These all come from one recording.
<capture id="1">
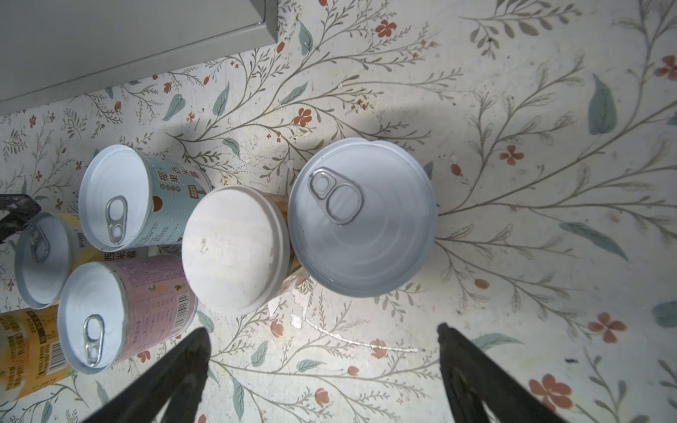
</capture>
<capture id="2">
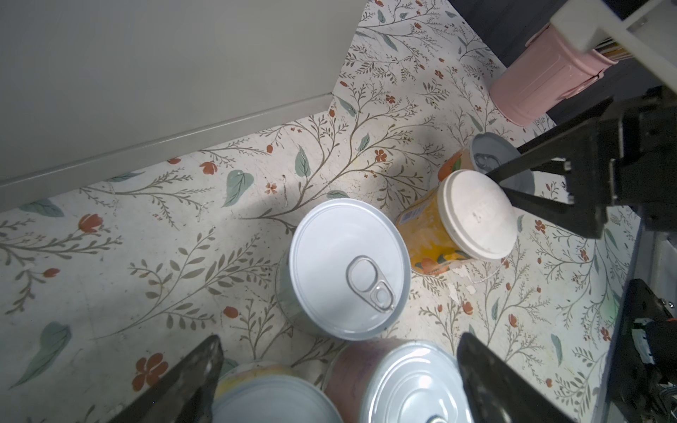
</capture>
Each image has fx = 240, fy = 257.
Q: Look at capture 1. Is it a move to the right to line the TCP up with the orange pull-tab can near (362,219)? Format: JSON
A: {"estimate": true}
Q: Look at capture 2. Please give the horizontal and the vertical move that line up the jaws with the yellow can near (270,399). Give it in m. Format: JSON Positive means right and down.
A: {"right_m": -0.028, "down_m": 0.024}
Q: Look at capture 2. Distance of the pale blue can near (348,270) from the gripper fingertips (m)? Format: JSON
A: {"estimate_m": 0.045}
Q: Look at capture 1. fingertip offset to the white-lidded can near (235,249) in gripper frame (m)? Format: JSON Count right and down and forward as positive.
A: {"right_m": -0.046, "down_m": -0.013, "forward_m": 0.040}
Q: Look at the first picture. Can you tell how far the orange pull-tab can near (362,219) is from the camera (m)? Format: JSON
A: {"estimate_m": 0.119}
